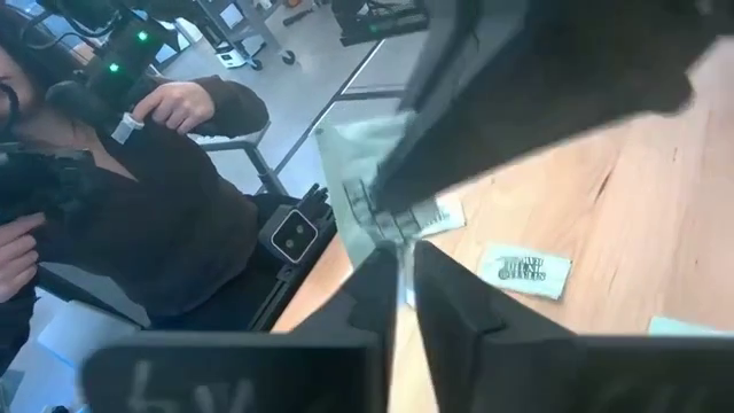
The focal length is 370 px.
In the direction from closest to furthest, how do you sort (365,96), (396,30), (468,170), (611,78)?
(611,78) → (468,170) → (396,30) → (365,96)

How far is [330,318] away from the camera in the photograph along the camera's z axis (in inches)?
2.53

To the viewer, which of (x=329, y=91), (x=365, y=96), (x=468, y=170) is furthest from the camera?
(x=329, y=91)

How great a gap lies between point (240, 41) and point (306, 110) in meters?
1.898

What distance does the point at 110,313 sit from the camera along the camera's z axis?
0.662m

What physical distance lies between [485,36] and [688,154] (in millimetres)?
274

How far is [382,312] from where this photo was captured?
68 mm

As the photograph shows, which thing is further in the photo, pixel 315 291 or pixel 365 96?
pixel 365 96

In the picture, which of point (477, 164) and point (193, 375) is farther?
point (477, 164)

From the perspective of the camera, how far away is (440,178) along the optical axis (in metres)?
0.115

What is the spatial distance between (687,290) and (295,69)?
150.70 inches

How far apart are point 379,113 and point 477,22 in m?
2.310

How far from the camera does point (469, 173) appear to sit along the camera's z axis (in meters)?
0.114

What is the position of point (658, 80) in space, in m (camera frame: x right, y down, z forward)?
(0.074, -0.031, 0.093)

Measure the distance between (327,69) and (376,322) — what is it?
345.6cm

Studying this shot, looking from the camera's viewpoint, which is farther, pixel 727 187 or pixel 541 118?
pixel 727 187

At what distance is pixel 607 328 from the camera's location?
22.8cm

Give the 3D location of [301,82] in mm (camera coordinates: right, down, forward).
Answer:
(-583, -1115, 3386)

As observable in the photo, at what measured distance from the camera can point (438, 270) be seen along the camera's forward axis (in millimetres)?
87

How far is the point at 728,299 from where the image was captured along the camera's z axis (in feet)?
0.684

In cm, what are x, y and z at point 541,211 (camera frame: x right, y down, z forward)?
(14.4, 0.6, 30.2)

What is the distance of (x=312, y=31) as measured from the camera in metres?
4.130

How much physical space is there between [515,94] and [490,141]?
0.015 m
